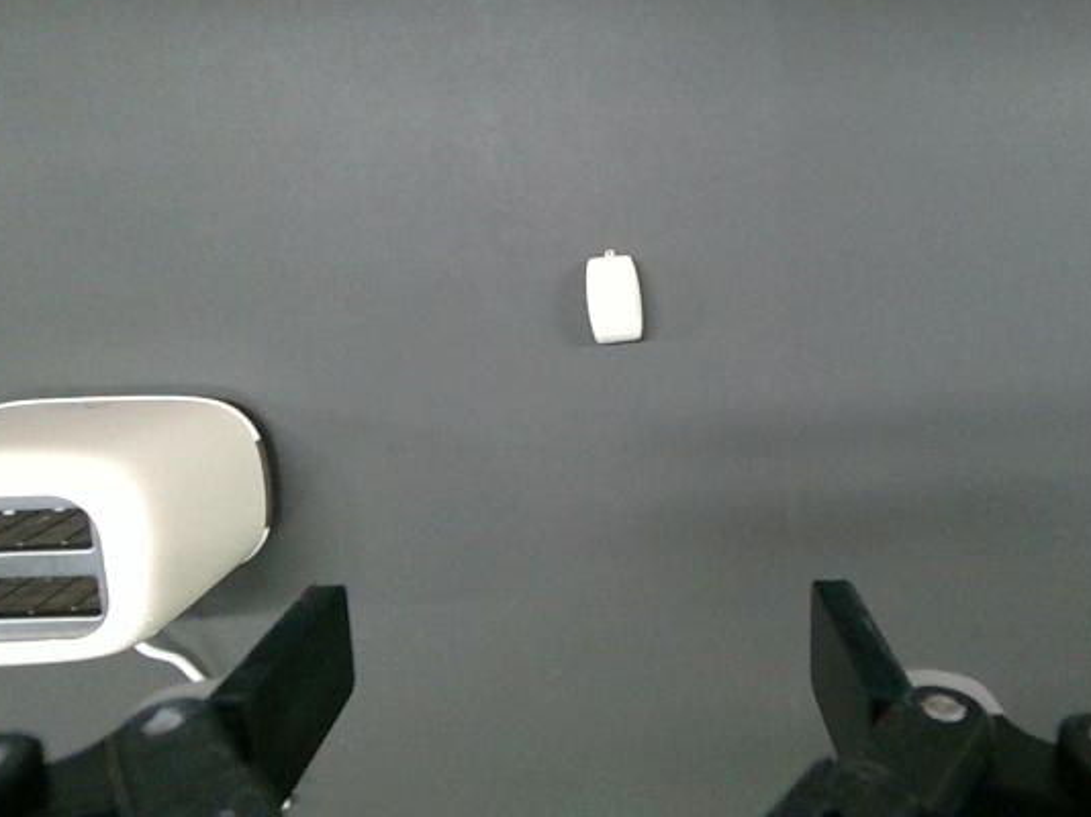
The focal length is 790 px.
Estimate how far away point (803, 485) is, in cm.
61.8
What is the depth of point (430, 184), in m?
0.59
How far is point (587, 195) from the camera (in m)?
0.59
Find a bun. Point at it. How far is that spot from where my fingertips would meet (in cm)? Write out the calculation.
Where the fingertips would meet: pixel (583, 634), depth ≈ 16.4 cm
Bun: pixel (618, 297), depth ≈ 56.5 cm
Forward = object depth - fingertip depth = 56.5 - 16.4 = 40.1 cm
Right of the fingertips ≈ -0.1 cm
Down from the fingertips ≈ -9.0 cm
Distance = √(forward² + right² + down²) = √(40.1² + (-0.1)² + (-9.0)²) = 41.1 cm
